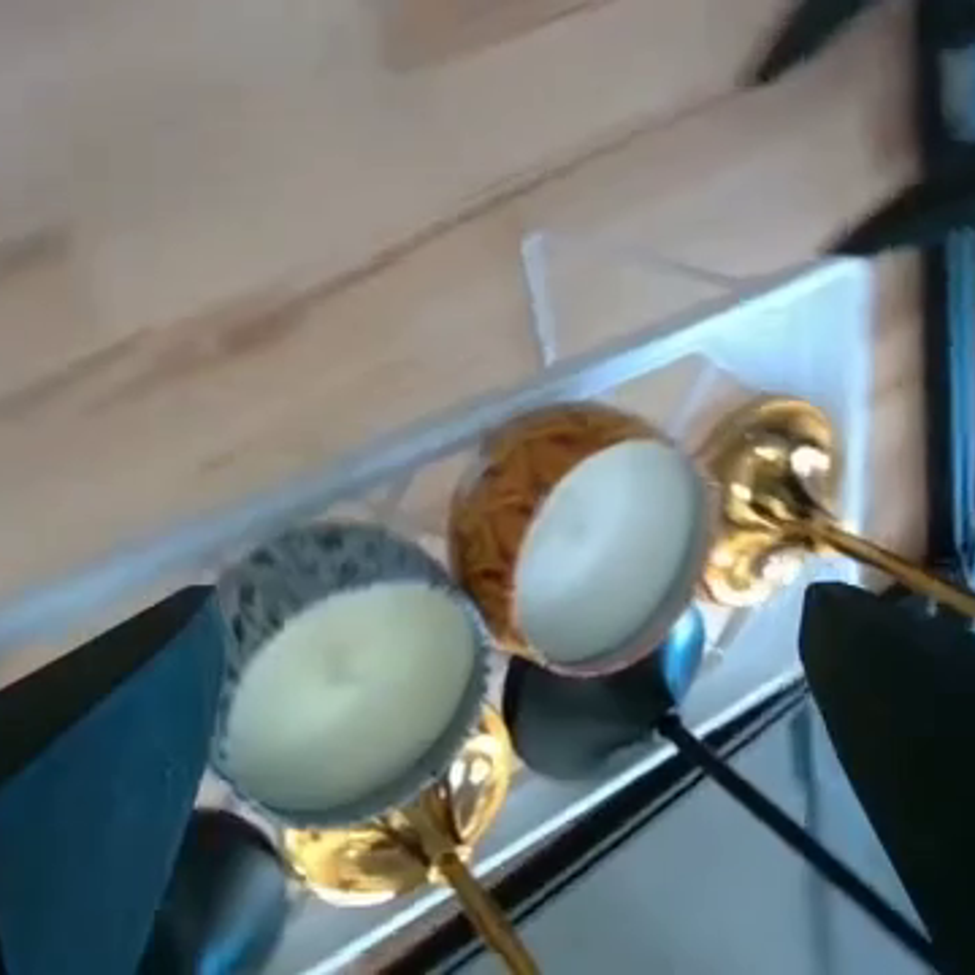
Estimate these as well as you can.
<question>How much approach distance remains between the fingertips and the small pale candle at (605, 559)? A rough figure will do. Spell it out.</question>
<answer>four inches</answer>
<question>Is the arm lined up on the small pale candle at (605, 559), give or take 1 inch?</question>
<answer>no</answer>
